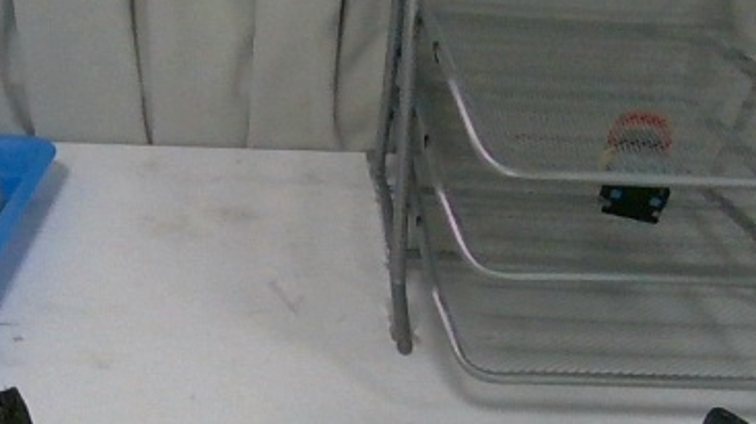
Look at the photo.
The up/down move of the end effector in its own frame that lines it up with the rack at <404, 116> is 132 millimeters down.
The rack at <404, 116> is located 441 millimeters from the end effector's fingertips.
